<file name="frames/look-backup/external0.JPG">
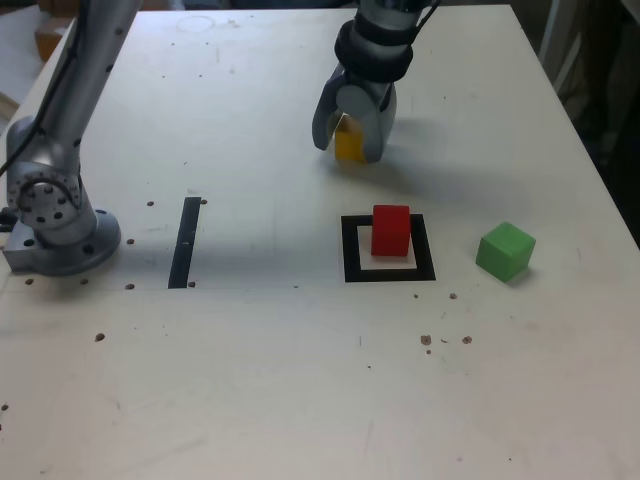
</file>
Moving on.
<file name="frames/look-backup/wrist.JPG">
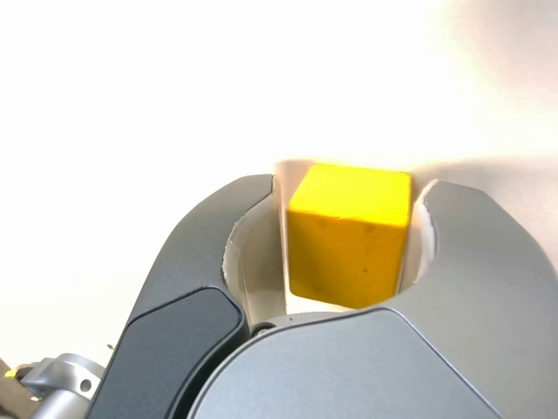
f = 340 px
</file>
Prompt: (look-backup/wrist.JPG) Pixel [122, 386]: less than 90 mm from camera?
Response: Yes

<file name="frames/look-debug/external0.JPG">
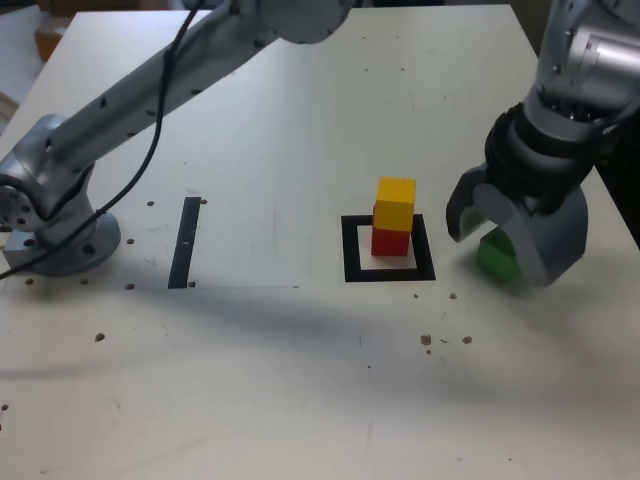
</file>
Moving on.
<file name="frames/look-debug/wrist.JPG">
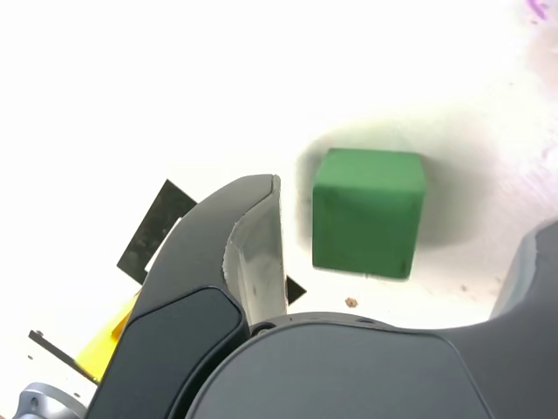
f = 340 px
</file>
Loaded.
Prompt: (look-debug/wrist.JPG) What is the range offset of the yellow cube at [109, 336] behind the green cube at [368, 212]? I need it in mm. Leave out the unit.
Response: 22

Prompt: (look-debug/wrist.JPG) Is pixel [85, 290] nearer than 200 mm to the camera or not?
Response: No

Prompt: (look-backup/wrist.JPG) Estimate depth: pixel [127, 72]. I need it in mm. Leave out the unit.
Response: 157

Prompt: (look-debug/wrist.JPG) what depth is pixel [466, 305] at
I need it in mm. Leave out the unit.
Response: 179

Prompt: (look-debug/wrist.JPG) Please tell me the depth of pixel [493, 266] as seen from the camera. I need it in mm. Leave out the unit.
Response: 164

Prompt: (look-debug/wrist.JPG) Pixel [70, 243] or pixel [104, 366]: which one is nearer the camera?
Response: pixel [104, 366]

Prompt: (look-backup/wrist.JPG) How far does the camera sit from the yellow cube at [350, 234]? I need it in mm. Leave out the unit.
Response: 111

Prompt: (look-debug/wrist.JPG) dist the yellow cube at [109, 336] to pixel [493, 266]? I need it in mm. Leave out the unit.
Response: 181

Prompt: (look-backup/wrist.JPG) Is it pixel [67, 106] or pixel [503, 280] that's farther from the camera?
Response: pixel [67, 106]

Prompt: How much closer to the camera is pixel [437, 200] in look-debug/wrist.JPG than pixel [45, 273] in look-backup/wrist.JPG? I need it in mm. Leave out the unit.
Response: 121

